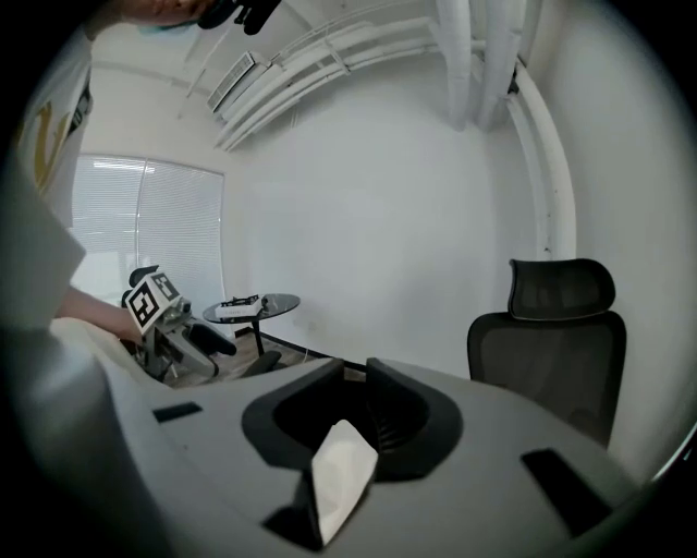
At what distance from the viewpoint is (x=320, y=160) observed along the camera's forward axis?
141.1 centimetres

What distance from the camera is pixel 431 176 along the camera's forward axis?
101.7 cm

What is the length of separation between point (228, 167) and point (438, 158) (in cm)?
277.4

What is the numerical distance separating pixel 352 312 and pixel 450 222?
105.8 cm

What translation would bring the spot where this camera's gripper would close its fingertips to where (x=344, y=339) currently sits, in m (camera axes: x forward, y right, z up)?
(1.409, -0.059, -0.548)

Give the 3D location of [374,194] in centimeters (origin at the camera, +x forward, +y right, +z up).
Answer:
(122.9, 18.0, 66.0)

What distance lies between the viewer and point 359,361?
147.2 centimetres

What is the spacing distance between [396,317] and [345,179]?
4.125 ft

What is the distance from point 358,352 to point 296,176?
192.2 cm

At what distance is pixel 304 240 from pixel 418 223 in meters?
1.076

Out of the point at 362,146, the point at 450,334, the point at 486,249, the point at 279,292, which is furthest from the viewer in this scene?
the point at 279,292

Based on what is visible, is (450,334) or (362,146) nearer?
(450,334)

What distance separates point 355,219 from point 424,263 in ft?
2.141

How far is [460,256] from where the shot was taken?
39.66 inches

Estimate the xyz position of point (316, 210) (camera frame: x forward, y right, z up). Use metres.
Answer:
(1.496, -0.338, 0.634)

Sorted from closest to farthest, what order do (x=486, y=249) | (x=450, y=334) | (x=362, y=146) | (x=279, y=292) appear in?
(x=486, y=249), (x=450, y=334), (x=362, y=146), (x=279, y=292)

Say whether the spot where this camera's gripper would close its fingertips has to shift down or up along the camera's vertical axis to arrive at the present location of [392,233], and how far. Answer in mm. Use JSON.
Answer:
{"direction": "up", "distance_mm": 381}

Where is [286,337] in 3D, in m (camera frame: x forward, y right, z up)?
(1.903, -0.806, -0.754)

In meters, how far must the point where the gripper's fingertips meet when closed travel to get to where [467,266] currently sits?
1.201

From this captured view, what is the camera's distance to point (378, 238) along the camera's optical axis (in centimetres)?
125.9

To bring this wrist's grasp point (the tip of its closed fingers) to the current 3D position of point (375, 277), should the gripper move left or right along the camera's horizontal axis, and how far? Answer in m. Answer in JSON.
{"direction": "right", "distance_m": 0.197}

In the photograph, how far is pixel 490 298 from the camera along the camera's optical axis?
3.060 ft

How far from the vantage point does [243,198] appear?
6.812 feet

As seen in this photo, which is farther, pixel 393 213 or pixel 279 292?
pixel 279 292

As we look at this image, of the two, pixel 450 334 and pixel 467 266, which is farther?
pixel 450 334

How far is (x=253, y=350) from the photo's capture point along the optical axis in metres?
1.845

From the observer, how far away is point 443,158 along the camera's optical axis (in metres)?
0.954
